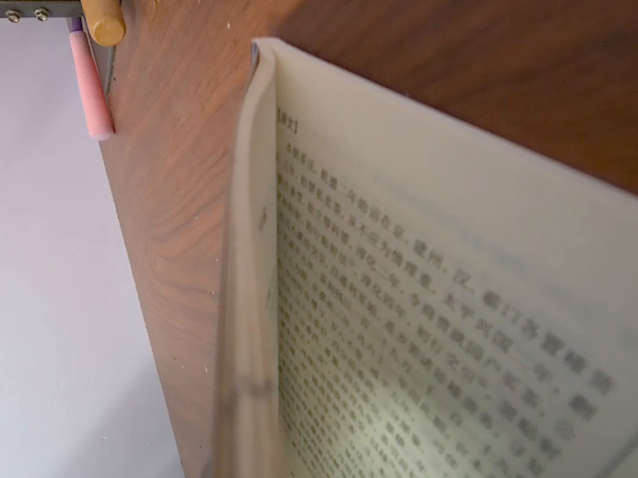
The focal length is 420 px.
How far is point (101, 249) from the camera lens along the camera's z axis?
0.532m

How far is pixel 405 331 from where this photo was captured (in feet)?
0.388

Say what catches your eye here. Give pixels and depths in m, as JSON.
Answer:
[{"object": "printed page", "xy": [453, 309], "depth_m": 0.104}]

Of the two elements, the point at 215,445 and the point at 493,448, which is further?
the point at 493,448

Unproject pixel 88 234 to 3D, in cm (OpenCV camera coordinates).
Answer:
(-31.5, -0.5, 52.3)

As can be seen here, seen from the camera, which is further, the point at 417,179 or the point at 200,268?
the point at 200,268

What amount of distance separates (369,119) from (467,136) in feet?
0.079

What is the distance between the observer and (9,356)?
468 millimetres

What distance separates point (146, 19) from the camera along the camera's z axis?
228 mm

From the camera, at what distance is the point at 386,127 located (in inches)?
4.02

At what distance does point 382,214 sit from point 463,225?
0.021 metres

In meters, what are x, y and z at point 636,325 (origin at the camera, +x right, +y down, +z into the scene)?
(0.047, 0.012, 0.078)

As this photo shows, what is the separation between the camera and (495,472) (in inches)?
4.24

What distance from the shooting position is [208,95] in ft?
0.593

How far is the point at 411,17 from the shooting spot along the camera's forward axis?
0.091m

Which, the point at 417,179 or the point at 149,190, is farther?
the point at 149,190

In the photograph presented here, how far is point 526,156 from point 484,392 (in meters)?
0.050

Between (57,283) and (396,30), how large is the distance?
554 millimetres
